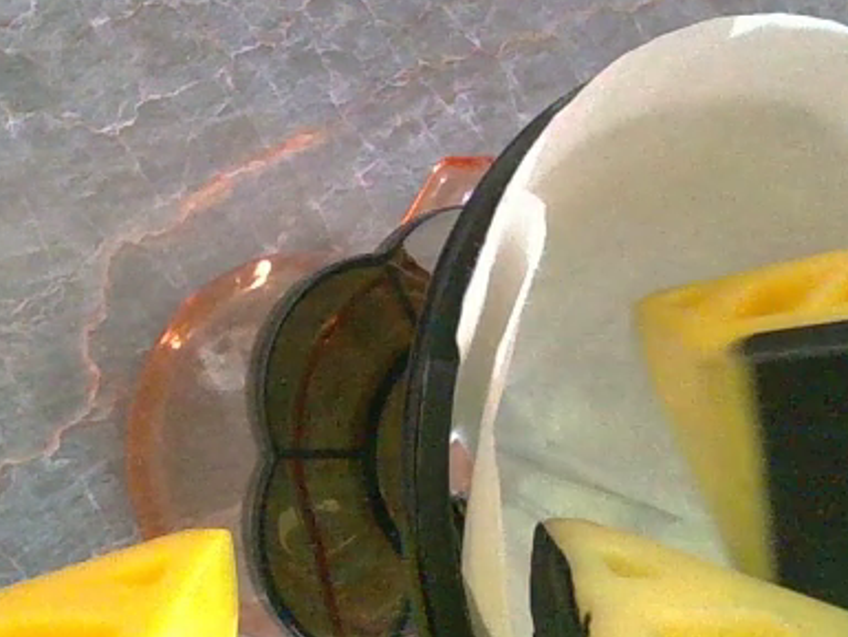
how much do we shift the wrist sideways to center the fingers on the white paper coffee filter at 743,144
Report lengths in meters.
right by 0.049 m

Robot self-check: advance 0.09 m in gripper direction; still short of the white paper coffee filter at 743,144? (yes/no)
no

